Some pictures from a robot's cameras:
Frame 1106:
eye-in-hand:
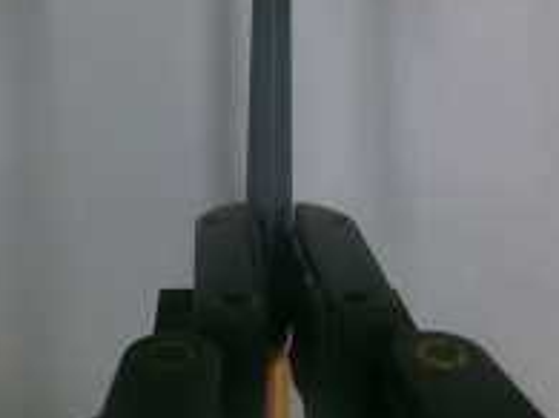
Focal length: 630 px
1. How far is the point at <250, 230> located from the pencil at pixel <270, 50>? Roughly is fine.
3 cm.
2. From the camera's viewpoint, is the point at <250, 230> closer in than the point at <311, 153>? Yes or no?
Yes.
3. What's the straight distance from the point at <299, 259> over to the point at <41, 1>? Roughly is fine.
11 cm.
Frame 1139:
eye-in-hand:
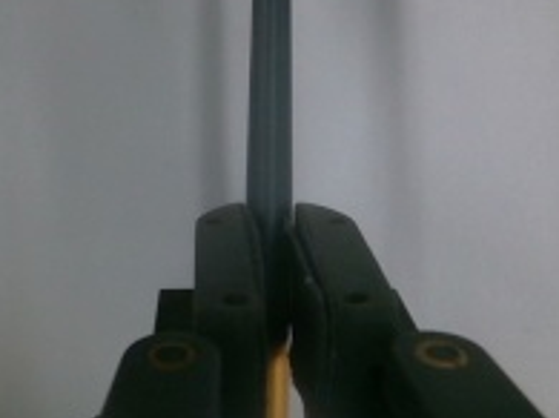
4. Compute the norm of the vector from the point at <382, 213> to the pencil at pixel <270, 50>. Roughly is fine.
7 cm.
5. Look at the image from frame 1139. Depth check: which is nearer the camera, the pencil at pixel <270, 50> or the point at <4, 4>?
The pencil at pixel <270, 50>.
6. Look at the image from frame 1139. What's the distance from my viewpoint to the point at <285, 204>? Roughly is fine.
9 cm.
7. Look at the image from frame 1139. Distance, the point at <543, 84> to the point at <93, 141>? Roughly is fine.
12 cm.
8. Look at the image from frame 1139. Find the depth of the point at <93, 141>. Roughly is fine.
16 cm.
